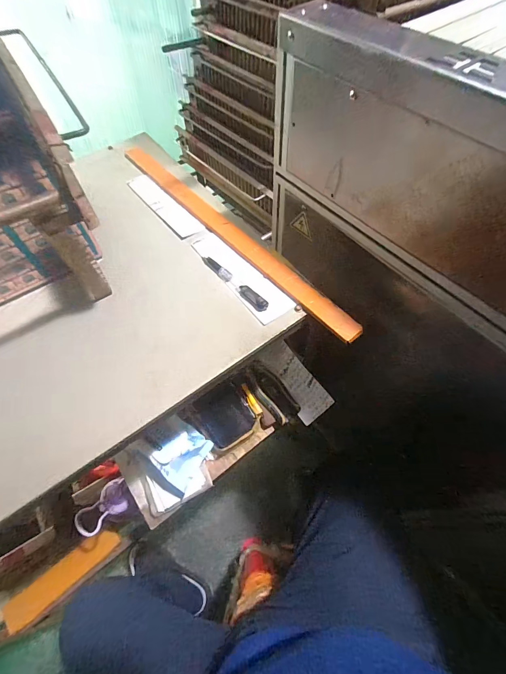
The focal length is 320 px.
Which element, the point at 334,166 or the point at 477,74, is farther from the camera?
the point at 334,166

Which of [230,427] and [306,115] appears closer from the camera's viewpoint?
[306,115]

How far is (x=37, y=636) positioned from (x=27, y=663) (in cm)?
10.1

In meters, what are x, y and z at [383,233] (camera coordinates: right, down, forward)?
(0.168, -0.133, 0.409)

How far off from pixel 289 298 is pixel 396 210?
6.84 inches

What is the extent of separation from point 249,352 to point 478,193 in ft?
0.985

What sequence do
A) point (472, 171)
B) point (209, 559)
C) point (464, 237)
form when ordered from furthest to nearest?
1. point (209, 559)
2. point (464, 237)
3. point (472, 171)

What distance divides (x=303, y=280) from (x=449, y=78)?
0.867 ft

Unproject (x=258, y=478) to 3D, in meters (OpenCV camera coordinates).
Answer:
(0.020, 0.477, 1.079)

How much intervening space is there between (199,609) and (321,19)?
3.987ft

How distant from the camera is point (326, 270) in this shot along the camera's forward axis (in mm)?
574

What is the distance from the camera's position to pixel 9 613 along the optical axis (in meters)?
0.704

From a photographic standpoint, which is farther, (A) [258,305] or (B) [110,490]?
(B) [110,490]

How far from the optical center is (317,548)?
0.525 m

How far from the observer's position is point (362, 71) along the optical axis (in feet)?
1.046

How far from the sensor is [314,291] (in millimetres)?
467

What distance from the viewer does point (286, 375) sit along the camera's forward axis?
2.133 ft

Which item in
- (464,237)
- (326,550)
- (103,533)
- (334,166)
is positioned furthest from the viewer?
(103,533)

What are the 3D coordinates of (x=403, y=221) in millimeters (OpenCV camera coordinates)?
(179, -137, 380)

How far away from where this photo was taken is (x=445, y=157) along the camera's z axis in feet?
1.006

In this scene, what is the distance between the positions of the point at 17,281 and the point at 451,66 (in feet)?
1.933

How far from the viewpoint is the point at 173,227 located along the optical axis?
0.562 meters

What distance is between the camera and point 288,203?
53.1cm
